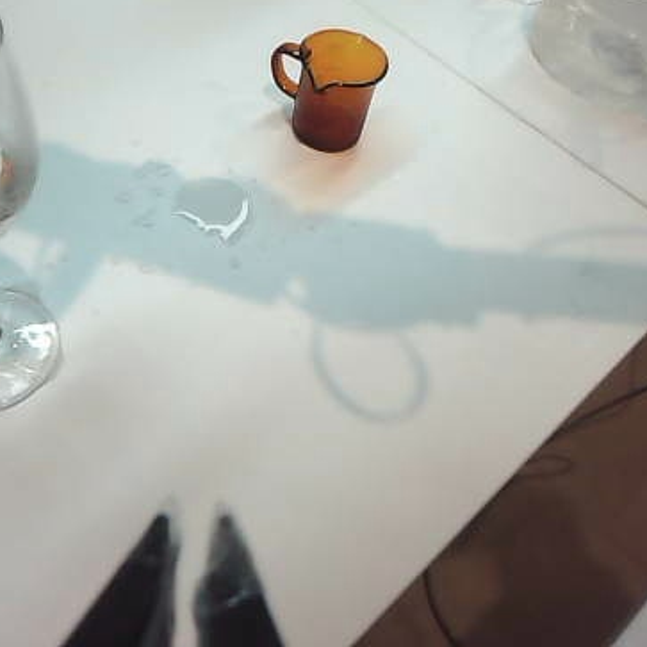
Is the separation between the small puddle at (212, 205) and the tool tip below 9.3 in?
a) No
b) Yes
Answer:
a
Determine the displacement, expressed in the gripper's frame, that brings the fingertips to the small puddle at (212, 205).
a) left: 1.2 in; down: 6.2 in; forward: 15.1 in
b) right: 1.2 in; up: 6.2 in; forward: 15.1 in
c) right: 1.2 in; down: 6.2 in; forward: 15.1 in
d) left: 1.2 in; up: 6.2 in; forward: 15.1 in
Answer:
a
